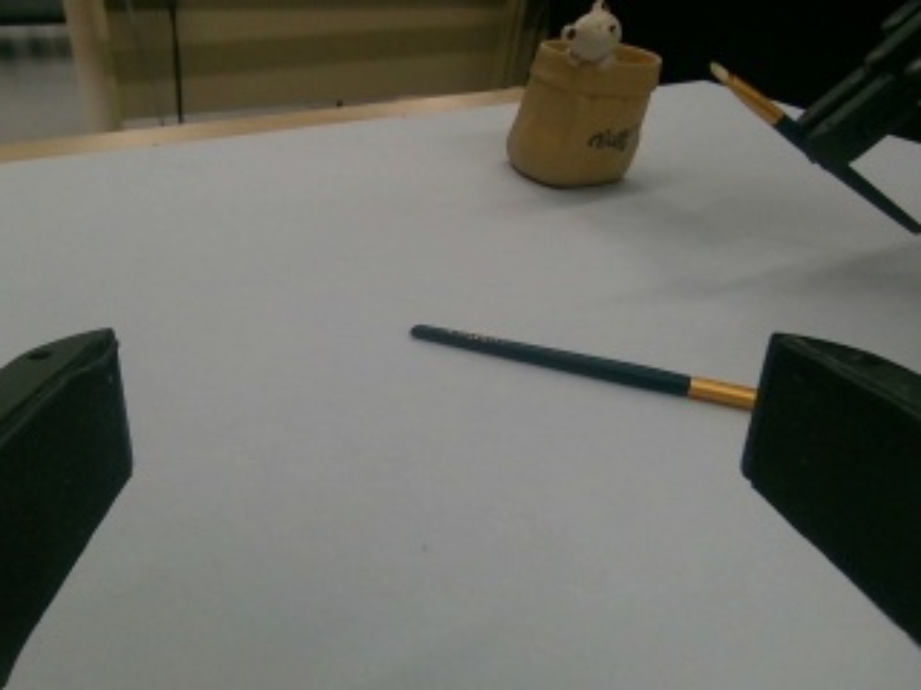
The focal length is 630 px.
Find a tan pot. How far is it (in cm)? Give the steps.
Pixel: (585, 116)
Endpoints: (525, 93), (639, 132)
Size in the image = √((639 − 525)² + (132 − 93)²) = 120 px
True size ≈ 7.7 cm
Distance from the camera = focal length × true size ÷ size in the image = 630 × 7.7 ÷ 120 = 40.4 cm
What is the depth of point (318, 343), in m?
0.254
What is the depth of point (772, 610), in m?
0.171
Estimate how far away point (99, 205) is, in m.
0.342
